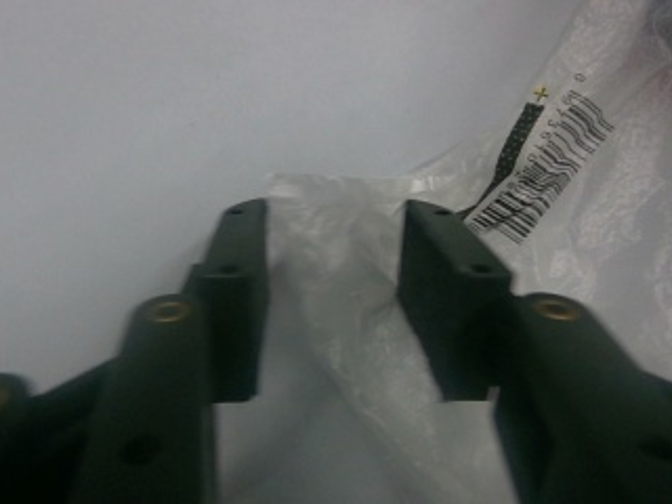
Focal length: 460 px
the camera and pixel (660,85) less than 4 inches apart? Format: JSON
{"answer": false}
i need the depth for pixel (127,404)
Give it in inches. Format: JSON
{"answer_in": 2.2}
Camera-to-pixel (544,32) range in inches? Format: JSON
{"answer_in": 6.7}
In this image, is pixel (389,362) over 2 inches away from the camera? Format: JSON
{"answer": true}
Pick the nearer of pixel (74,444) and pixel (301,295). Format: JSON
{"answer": "pixel (74,444)"}
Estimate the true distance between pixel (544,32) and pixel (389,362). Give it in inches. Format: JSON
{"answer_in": 5.4}
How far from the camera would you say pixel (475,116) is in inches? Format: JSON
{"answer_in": 6.2}
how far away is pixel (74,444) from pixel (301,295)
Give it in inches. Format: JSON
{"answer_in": 2.5}
